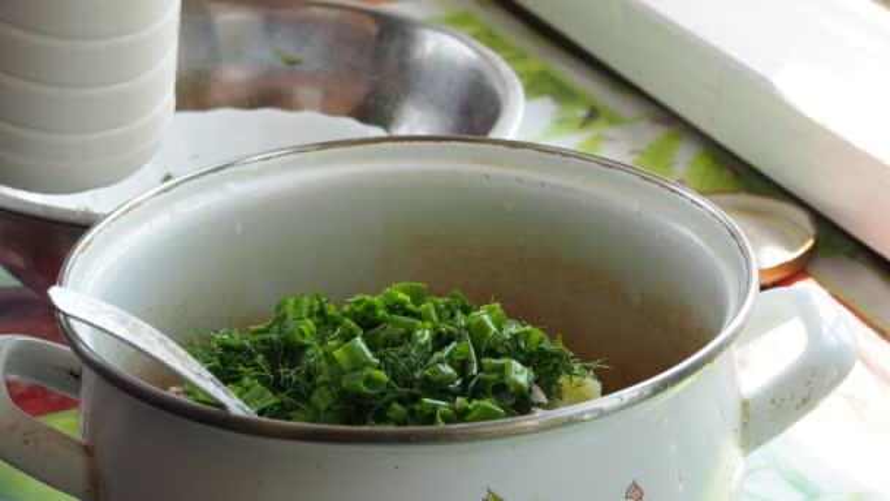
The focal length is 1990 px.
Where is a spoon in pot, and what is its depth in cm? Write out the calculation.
Pixel: (147, 343)
Endpoints: (53, 286), (255, 413)
Span in the image = sqrt((255 - 53)^2 + (413 - 286)^2) = 239 px
Real span: about 6.8 cm
Depth = focal length * real span / span in the image = 1990 * 6.8 / 239 = 56.6 cm
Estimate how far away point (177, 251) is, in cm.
67.1
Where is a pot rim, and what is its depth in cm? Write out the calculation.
Pixel: (419, 435)
Endpoints: (68, 342), (753, 301)
Span in the image = sqrt((753 - 68)^2 + (342 - 301)^2) = 686 px
Real span: about 18.0 cm
Depth = focal length * real span / span in the image = 1990 * 18.0 / 686 = 52.2 cm
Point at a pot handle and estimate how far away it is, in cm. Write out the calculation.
Pixel: (802, 369)
Endpoints: (750, 451), (821, 290)
Span in the image = sqrt((821 - 750)^2 + (451 - 290)^2) = 176 px
Real span: about 5.4 cm
Depth = focal length * real span / span in the image = 1990 * 5.4 / 176 = 61.1 cm
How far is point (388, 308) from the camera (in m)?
0.646
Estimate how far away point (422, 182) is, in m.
0.698
